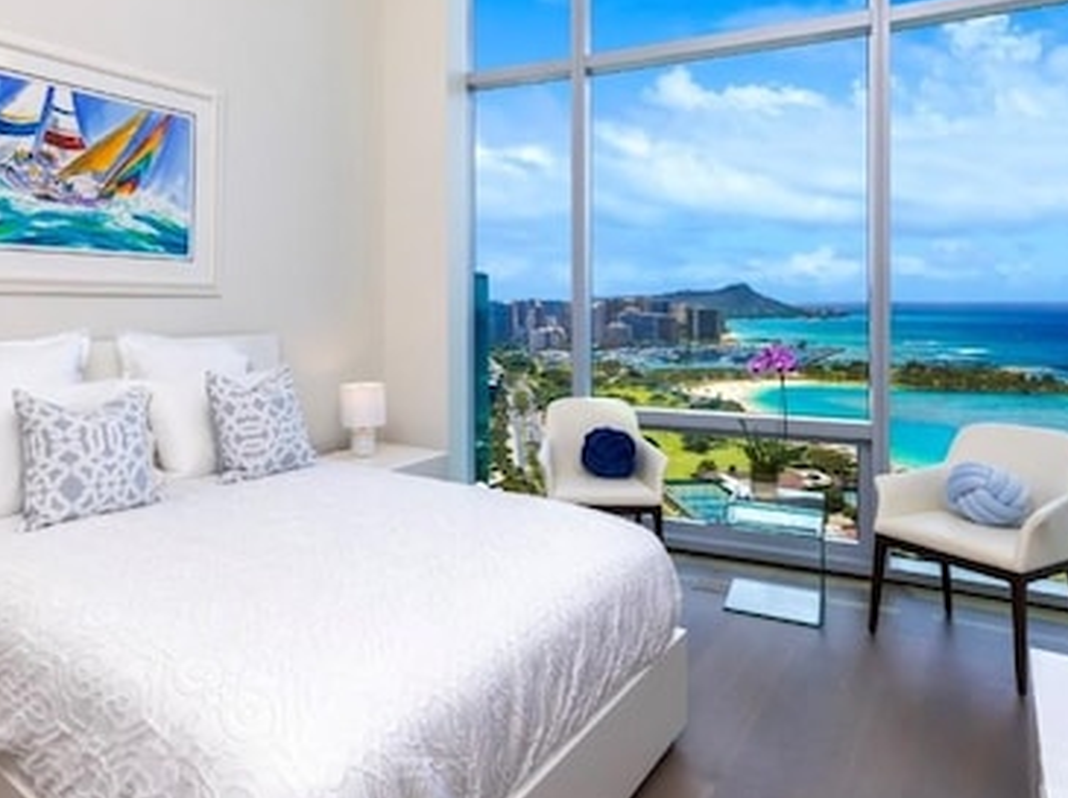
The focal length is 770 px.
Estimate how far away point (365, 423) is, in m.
3.756
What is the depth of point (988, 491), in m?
2.713
